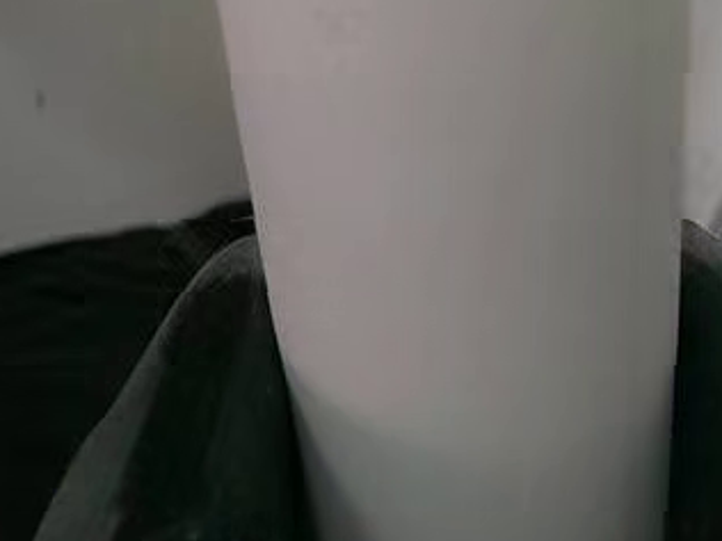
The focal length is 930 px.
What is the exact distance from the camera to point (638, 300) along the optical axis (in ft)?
0.21

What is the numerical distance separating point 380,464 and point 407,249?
0.055ft

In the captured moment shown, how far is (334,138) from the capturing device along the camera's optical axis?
0.06m

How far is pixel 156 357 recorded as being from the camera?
7.0 centimetres

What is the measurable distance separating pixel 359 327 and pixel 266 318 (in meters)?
0.01

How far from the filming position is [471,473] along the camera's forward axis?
6.6 centimetres

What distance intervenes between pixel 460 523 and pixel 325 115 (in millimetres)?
31

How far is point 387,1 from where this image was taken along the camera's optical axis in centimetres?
5.6

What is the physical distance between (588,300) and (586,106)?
13 millimetres

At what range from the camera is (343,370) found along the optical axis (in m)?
0.07

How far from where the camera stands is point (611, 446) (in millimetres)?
67

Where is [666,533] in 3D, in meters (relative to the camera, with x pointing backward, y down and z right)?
(-0.073, 0.020, 0.023)

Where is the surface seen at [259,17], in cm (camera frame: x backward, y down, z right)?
(-6.0, -1.7, -0.7)

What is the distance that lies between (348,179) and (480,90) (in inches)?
0.41

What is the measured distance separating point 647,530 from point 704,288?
0.02 m

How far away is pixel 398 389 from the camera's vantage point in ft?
0.21

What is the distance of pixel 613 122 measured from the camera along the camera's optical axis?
0.06m

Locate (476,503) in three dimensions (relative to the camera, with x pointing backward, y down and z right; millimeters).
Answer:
(-67, 16, 8)
